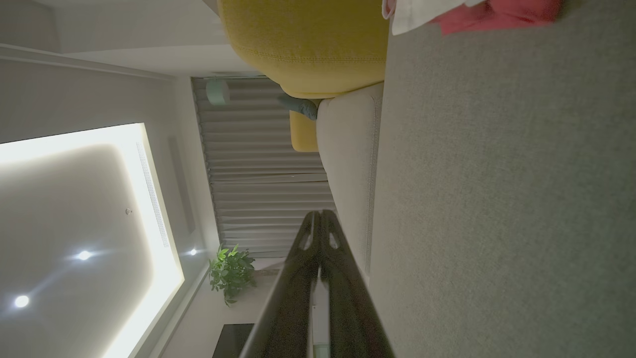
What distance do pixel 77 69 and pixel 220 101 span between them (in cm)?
137.8

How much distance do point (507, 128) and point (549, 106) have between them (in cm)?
2.5

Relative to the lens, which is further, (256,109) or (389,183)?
(256,109)

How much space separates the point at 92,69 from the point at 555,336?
2.964 m

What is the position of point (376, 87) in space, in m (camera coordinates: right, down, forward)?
(0.146, -0.282, 0.619)

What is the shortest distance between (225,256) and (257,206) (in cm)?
92.6

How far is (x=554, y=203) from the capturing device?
116mm

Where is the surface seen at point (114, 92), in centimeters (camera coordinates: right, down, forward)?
(-200.9, -104.5, 233.7)

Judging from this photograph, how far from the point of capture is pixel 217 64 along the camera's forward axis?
7.899 feet

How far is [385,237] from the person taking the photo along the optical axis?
1.172ft

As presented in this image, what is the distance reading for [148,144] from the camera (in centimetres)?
291.6

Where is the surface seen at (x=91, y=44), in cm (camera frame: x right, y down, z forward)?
(-153.3, -104.5, 157.0)

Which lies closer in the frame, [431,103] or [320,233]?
[320,233]

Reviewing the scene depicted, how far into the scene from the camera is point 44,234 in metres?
1.747

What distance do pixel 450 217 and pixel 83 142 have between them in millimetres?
2939

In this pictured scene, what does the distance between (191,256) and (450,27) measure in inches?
176.00

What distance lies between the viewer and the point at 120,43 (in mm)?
1577

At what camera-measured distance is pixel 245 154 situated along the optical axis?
12.412 feet

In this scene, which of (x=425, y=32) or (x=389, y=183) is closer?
(x=425, y=32)

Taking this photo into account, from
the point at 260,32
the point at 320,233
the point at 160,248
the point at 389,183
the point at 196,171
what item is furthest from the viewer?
the point at 196,171

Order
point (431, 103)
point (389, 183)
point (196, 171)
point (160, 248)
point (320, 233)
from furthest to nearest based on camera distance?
point (196, 171)
point (160, 248)
point (389, 183)
point (431, 103)
point (320, 233)

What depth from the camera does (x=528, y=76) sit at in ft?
0.408

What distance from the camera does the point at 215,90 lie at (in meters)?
2.969
